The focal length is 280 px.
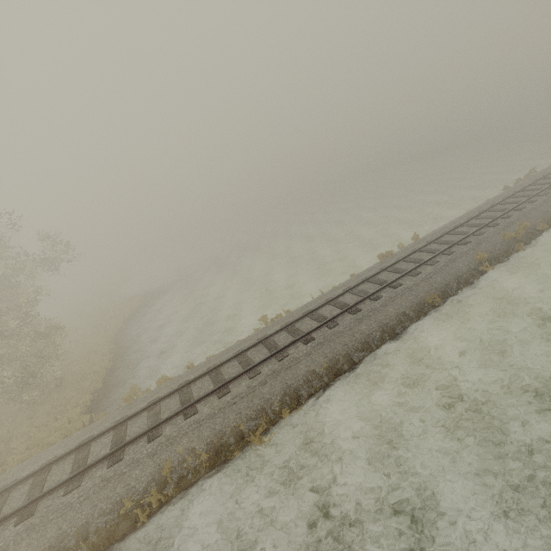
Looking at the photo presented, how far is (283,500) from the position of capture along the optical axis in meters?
7.71

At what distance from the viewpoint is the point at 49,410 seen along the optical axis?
15.7 m

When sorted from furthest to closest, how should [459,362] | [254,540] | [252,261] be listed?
[252,261] > [459,362] > [254,540]

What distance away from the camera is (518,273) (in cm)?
1385

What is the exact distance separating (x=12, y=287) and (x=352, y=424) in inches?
825

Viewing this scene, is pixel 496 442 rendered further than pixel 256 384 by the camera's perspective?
No

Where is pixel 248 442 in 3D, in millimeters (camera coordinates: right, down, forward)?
(-930, 5711, 9445)

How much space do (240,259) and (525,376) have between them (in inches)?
1178

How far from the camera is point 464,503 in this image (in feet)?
21.1

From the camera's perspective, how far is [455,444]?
767 centimetres

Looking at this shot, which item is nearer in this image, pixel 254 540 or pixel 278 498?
pixel 254 540

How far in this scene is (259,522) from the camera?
7395 millimetres

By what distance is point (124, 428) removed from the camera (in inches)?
438

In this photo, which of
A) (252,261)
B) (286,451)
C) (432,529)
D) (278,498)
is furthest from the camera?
(252,261)

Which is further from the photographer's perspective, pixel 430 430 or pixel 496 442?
pixel 430 430

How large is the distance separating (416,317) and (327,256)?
14372 millimetres

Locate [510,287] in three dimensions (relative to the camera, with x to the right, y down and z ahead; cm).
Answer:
(1115, 59, 1309)

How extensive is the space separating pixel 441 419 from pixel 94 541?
35.4 ft

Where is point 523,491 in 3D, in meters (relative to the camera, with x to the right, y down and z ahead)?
(5.67, 4.94, 6.31)

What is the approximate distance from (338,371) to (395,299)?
4.92m
